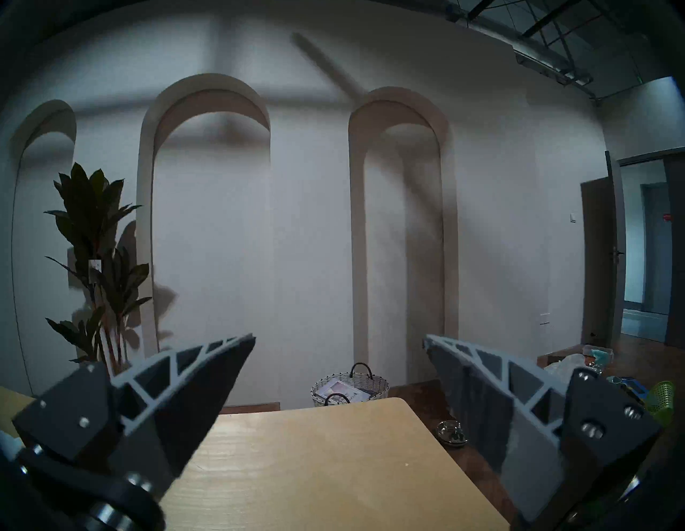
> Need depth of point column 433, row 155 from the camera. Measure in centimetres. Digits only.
202.3
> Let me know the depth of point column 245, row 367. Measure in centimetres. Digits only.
174.8
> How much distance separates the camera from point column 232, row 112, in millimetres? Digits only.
1687
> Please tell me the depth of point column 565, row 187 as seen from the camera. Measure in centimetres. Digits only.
242.1
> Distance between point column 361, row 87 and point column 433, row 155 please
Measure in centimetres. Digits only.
77.1
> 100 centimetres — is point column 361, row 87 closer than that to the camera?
No.
